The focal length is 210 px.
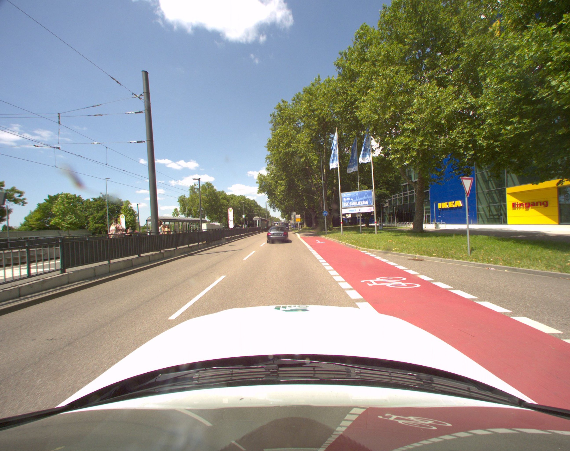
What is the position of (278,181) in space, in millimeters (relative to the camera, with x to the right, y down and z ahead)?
(-1703, -6757, 34106)

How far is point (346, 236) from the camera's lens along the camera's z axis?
19.2 metres

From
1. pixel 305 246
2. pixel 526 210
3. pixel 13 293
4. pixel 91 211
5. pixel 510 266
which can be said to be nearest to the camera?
pixel 13 293

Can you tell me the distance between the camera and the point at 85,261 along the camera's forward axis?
6266mm

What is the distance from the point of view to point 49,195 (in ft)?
231

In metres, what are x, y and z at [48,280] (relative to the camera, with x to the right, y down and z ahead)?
(-5.78, 1.33, 5.12)

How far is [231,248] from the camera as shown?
14551 millimetres

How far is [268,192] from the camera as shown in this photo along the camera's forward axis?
4997cm

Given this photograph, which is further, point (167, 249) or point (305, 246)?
point (305, 246)

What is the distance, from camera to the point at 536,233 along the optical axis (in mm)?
18716

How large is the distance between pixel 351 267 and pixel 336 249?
16.0ft

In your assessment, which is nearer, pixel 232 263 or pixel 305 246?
pixel 232 263

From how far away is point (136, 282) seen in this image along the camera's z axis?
598cm

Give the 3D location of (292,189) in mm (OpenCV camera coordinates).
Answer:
(481, -5142, 31687)

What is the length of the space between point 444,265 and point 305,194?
34.8 m

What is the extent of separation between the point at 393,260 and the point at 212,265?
23.6 ft

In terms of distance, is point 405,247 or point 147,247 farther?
point 405,247

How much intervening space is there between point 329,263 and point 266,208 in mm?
61962

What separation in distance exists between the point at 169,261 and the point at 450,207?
47.1 meters

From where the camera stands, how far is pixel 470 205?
35713 millimetres

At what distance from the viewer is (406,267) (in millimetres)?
7094

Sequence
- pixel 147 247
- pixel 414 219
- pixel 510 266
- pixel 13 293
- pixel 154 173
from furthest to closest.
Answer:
pixel 414 219
pixel 154 173
pixel 147 247
pixel 510 266
pixel 13 293

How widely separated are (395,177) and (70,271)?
4882cm
